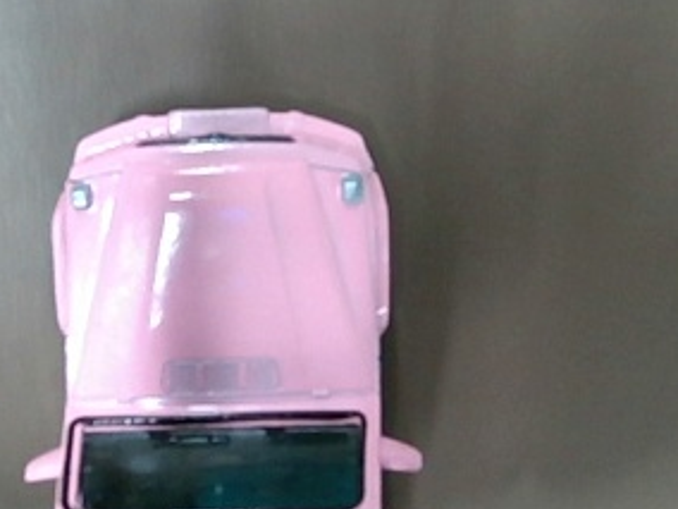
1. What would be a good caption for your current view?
A pink toy car seen from above on a plain dark surface.
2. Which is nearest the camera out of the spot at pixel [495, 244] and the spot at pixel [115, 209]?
The spot at pixel [115, 209]
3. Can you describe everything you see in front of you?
A pink toy vehicle sits on a plain, dark greyish-brown surface, seen from above. Its hood, two side mirrors and dark windshield are visible, and the rest is cut off by the bottom of the frame. Nothing else is on the surface.
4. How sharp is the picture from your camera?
Slightly soft and grainy.
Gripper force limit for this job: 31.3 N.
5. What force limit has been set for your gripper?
My gripper force limit is set to 31.3 N.
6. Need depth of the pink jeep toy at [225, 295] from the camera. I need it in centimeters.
13.8 centimetres
